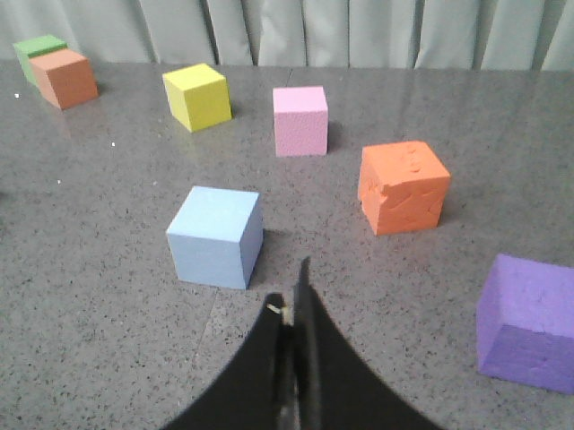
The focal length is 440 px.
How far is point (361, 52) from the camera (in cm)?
70.4
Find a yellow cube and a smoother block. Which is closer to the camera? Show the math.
Yellow cube: at (198, 90), depth ≈ 54.4 cm
Smoother block: at (63, 72), depth ≈ 61.1 cm
Depths: 54.4 < 61.1
Closer to the camera: yellow cube
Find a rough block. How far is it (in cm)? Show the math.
Position in the image: (300, 107)
Opposite edges: (299, 87), (302, 155)
Apparent size = √((302 − 299)² + (155 − 87)²) = 68 px
True size ≈ 8.2 cm
Depth = focal length × true size ÷ apparent size = 440 × 8.2 ÷ 68 = 53.1 cm
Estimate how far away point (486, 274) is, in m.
0.370
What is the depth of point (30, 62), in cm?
62.5
